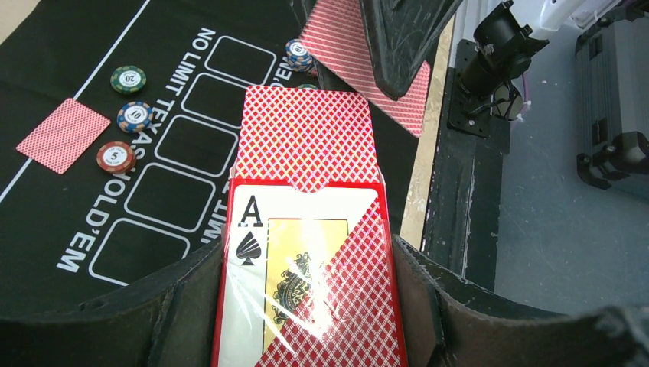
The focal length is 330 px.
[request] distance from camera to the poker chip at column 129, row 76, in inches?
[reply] 17.5in
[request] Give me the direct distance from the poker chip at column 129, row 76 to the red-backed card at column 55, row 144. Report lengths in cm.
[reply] 12.6cm
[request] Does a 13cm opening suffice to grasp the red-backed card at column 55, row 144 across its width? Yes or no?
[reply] yes
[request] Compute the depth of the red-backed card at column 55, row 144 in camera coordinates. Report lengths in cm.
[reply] 40.7cm
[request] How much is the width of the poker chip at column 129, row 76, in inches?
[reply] 1.8in
